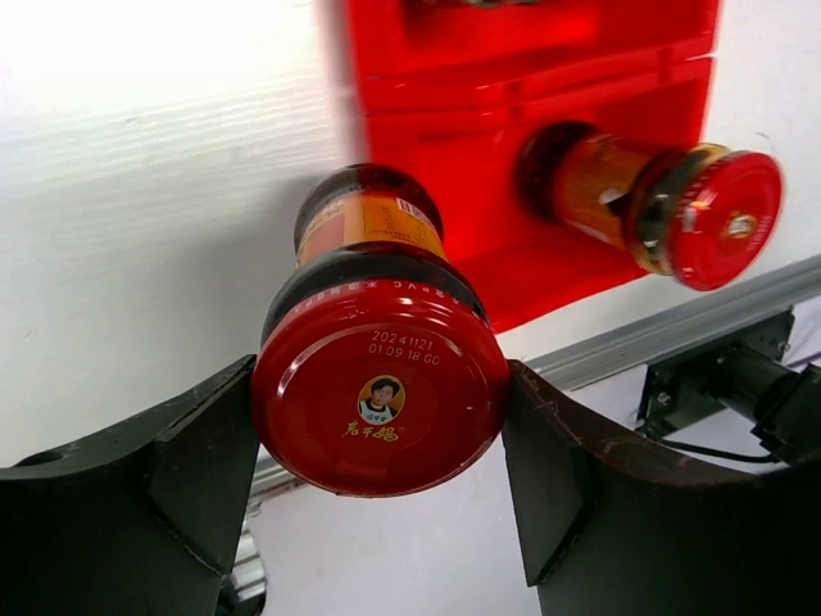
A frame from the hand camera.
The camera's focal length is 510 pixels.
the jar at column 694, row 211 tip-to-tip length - 5.5 in
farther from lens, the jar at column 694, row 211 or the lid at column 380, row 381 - the jar
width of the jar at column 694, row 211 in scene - 2.2 in
